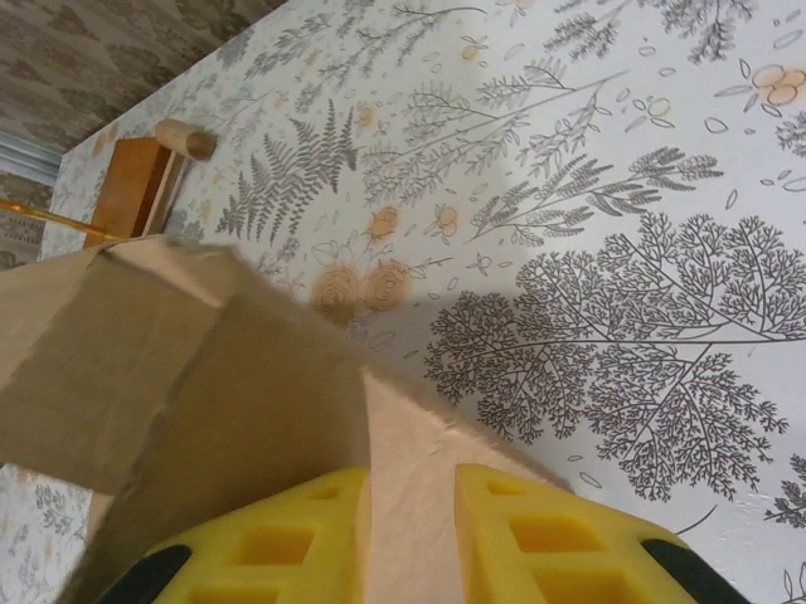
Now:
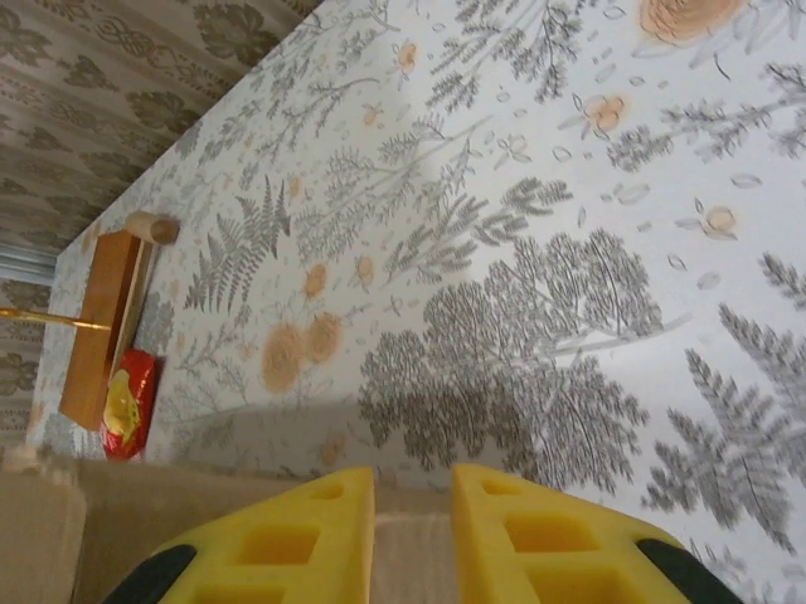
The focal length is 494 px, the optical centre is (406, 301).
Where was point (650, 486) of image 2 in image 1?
[778, 497]
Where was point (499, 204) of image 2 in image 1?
[626, 171]
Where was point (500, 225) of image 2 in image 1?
[625, 195]
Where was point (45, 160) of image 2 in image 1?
[67, 45]
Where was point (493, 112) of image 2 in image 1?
[631, 66]
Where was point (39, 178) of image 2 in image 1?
[56, 64]
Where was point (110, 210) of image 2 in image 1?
[130, 114]
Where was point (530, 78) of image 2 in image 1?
[686, 33]
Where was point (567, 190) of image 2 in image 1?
[717, 167]
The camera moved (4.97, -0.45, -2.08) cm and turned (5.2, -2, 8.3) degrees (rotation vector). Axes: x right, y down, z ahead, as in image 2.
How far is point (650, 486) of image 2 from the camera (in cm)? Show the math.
In image 1: (778, 497)
Lens distortion: small
Without the rotation = (778, 497) rotated by (-5.2, 2, -8.3) degrees = (850, 496)
Parallax in x = 850 - 650 = 200 px
Pixels from centre = 850 - 406 = 444 px
Depth = (focal length * move right - pixels from centre * move ahead) / parallax = (494 * 4.97 - 444 * (-2.08)) / 200 = (2455.18 - (-923.52)) / 200 = 3378.7 / 200 = 16.9 cm
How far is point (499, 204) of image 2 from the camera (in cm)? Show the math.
In image 1: (626, 171)
Lens distortion: small
Without the rotation = (626, 171) rotated by (-5.2, 2, -8.3) degrees = (624, 185)
Parallax in x = 624 - 499 = 125 px
Pixels from centre = 624 - 406 = 218 px
Depth = (focal length * move right - pixels from centre * move ahead) / parallax = (494 * 4.97 - 218 * (-2.08)) / 125 = (2455.18 - (-453.44)) / 125 = 2908.62 / 125 = 23.3 cm
